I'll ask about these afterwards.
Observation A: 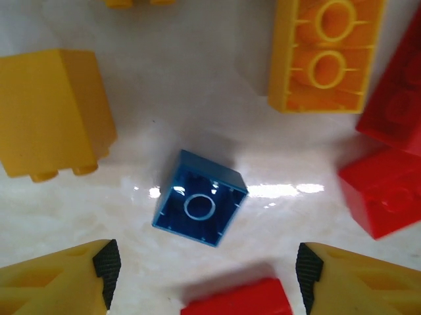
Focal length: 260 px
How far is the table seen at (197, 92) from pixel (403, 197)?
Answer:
104 millimeters
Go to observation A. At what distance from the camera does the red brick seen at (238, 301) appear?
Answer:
148 millimeters
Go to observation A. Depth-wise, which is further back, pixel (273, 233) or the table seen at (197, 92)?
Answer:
pixel (273, 233)
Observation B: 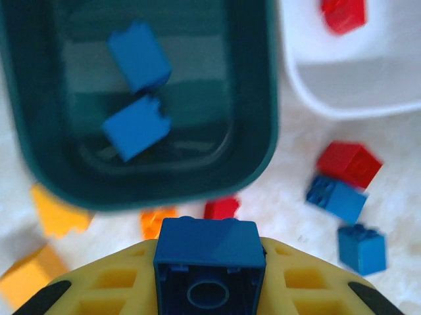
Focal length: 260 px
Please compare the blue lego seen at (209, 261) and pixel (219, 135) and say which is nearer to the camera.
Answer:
the blue lego seen at (209, 261)
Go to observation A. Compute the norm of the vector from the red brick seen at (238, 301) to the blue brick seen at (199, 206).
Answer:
73 millimeters
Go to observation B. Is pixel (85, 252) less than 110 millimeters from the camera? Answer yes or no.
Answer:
no
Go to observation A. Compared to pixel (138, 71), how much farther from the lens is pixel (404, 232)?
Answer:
44 millimeters
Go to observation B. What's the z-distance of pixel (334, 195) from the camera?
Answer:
237 millimeters
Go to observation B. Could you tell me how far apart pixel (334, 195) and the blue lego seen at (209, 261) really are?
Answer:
205 millimeters
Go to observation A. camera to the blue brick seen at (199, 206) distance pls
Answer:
114 millimeters
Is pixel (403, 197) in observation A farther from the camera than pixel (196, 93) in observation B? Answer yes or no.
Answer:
no
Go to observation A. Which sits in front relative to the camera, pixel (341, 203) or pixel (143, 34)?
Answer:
pixel (143, 34)
